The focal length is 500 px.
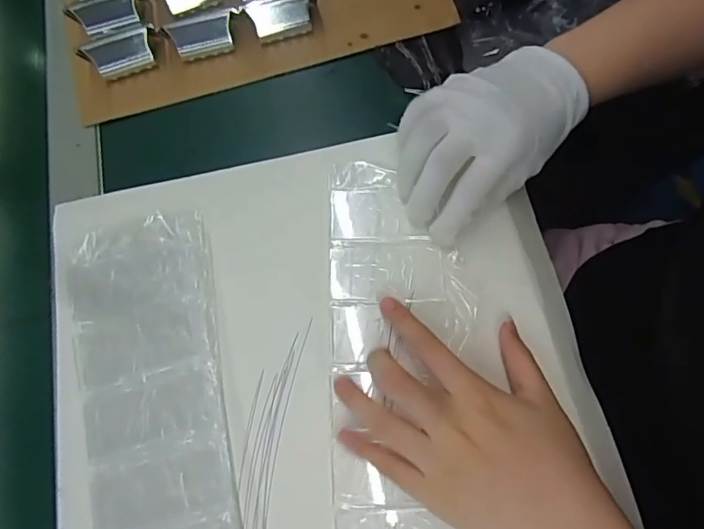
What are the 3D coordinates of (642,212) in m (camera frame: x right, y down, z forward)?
(0.305, -0.055, 0.522)

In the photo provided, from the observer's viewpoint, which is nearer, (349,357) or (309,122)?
(349,357)

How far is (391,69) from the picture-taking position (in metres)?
0.42

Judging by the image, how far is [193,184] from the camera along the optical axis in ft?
1.28

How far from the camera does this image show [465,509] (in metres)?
0.26

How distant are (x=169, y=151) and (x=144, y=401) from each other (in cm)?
20.0

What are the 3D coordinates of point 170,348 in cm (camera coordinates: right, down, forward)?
(-12.3, 5.7, 33.7)

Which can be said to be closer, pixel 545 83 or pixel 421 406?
pixel 421 406

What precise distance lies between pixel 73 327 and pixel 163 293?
0.208 feet

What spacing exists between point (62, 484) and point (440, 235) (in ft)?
0.98

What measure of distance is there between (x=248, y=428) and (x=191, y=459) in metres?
0.04

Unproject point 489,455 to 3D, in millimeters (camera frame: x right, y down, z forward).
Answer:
(73, 101, 263)

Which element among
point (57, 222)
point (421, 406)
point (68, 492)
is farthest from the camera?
point (57, 222)

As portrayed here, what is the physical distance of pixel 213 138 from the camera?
0.40 m

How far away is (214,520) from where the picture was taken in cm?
29.8

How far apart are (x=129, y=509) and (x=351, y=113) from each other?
1.051 feet

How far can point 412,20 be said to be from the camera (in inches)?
16.89

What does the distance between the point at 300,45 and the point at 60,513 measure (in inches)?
15.40

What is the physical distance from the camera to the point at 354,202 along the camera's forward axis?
14.73 inches

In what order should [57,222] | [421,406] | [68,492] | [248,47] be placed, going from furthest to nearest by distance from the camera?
1. [248,47]
2. [57,222]
3. [68,492]
4. [421,406]

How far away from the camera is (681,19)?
334mm

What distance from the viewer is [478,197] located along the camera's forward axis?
0.33m
